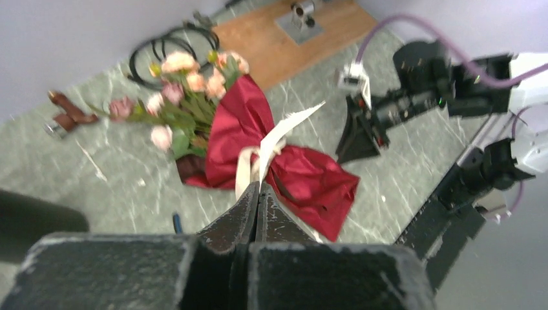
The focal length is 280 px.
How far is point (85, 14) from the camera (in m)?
0.513
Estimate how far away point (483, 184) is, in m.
0.586
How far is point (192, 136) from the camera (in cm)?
54.9
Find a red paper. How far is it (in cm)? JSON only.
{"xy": [320, 185], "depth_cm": 52.6}
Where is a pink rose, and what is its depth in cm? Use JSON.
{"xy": [172, 90], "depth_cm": 52.4}
